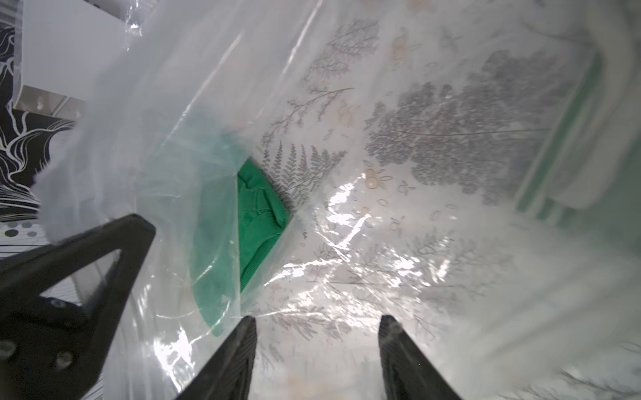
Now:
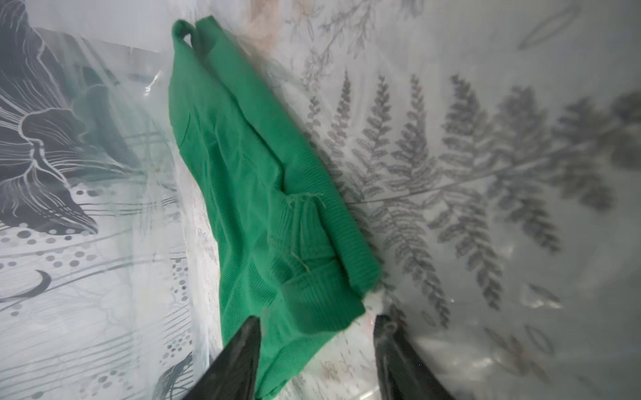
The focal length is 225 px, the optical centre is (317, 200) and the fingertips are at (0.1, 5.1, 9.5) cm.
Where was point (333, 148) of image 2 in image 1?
[274, 174]
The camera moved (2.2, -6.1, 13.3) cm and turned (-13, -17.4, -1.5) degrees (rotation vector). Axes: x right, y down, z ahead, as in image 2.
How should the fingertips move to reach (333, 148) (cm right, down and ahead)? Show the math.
Match in image 1: (274, 174)
Lens distortion: small, but non-square pixels can throw off triangulation
Depth ≈ 10.4 cm
Right of the camera ≈ 0.7 cm
Down from the camera ≈ -2.2 cm
From the fingertips = (right, down, depth) − fingertips = (0.7, -2.2, 10.4) − (0.1, 5.1, 9.5) = (0.6, -7.3, 0.9) cm
Is that point where the fingertips would close? no
